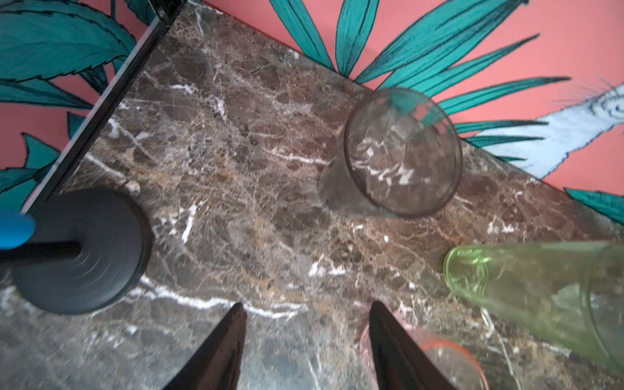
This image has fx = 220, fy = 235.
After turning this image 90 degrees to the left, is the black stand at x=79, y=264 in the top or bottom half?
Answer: bottom
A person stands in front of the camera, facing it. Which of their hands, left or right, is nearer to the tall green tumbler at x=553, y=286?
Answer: left
